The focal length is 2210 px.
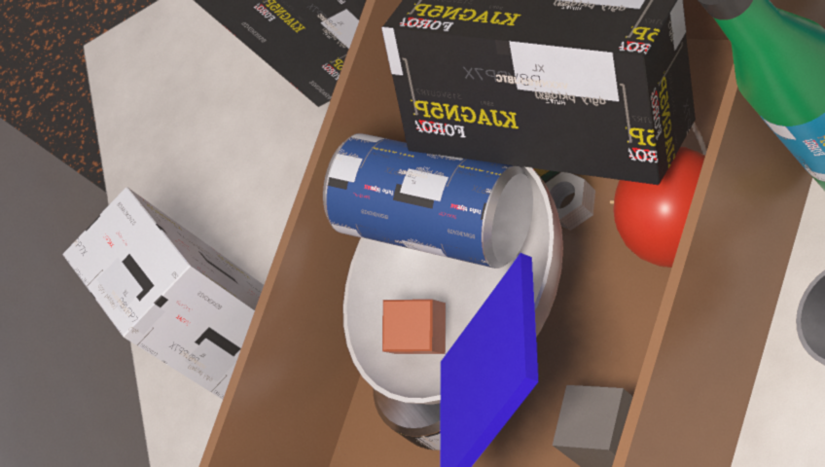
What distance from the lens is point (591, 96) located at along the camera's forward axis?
4.307 ft

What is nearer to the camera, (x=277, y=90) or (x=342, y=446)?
(x=342, y=446)

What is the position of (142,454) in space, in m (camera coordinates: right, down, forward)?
(-0.224, 0.184, 1.833)

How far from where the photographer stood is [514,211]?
139.0 centimetres

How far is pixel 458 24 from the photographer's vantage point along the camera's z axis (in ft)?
4.383

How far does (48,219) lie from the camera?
1.883 m

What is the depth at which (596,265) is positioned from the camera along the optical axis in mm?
1455

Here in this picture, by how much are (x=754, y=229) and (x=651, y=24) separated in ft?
0.472

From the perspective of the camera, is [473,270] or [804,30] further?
[473,270]

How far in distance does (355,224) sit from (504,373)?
0.185 metres

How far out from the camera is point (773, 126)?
1.297 metres

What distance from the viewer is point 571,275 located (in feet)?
4.796

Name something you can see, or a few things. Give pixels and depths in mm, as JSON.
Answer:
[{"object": "tile", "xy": [488, 368], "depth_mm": 1304}, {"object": "can", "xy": [428, 200], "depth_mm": 1380}]

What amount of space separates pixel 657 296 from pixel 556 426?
4.59 inches

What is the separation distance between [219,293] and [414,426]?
0.154 m

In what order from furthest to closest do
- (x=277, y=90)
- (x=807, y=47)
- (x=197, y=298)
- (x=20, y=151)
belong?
(x=20, y=151) > (x=277, y=90) > (x=197, y=298) > (x=807, y=47)

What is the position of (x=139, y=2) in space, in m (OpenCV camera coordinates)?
(-0.406, -0.344, 3.284)

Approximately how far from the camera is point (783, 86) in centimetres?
125.5
